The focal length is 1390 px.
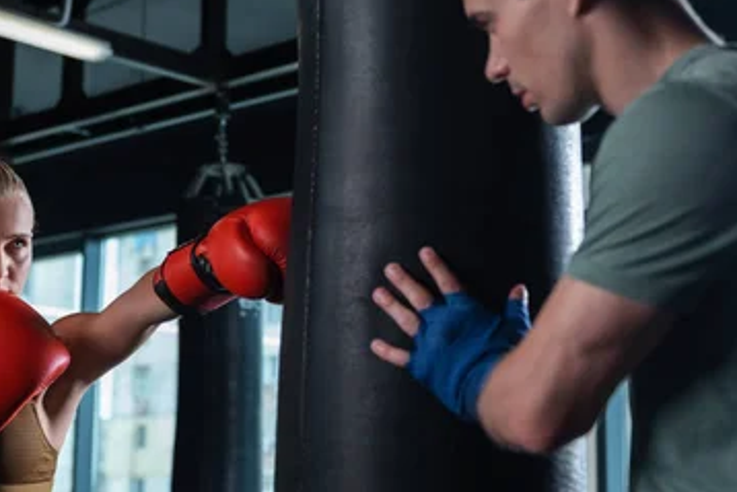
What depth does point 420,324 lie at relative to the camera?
1349mm

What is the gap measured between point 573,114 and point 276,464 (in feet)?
1.72

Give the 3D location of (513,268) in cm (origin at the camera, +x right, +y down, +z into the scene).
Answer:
(15, 2, 143)

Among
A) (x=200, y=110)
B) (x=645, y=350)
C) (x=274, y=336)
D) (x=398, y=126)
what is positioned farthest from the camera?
(x=274, y=336)

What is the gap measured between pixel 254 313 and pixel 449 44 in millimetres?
4348

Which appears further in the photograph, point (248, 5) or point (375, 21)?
point (248, 5)

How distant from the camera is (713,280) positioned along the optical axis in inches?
43.4

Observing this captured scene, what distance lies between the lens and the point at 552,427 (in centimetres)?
113

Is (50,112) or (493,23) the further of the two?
(50,112)

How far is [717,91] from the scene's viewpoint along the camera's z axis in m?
1.09

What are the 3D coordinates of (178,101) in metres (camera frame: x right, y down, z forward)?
(-0.98, -0.74, 7.12)

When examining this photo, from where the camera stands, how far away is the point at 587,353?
1.10 meters

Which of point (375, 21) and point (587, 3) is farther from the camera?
point (375, 21)

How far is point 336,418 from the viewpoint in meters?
1.43

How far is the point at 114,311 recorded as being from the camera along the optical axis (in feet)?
7.85

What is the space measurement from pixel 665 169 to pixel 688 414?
0.21m

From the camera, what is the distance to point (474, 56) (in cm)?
147

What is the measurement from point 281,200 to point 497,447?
34.6 inches

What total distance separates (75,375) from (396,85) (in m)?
1.18

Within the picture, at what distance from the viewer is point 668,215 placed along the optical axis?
1074 mm

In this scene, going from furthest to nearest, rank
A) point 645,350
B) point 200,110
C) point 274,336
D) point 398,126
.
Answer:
point 274,336
point 200,110
point 398,126
point 645,350

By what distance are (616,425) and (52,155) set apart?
4.03 meters

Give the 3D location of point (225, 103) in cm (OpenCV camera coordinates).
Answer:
(-62, -61, 595)
